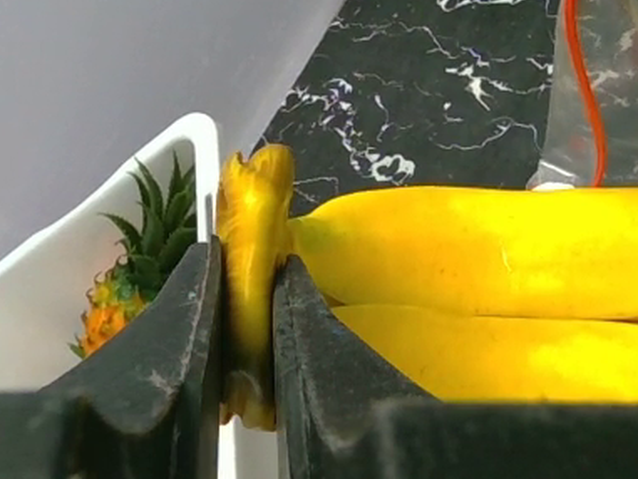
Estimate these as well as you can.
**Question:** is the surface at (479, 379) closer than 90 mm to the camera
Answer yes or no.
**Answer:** no

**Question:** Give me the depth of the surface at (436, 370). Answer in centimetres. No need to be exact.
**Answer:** 16 cm

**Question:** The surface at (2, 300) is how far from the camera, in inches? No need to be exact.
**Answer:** 24 in

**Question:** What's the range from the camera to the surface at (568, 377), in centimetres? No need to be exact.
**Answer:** 16 cm

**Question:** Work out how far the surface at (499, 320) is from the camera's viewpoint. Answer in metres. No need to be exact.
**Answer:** 0.17 m

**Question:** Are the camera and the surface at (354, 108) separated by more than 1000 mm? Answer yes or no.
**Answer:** no

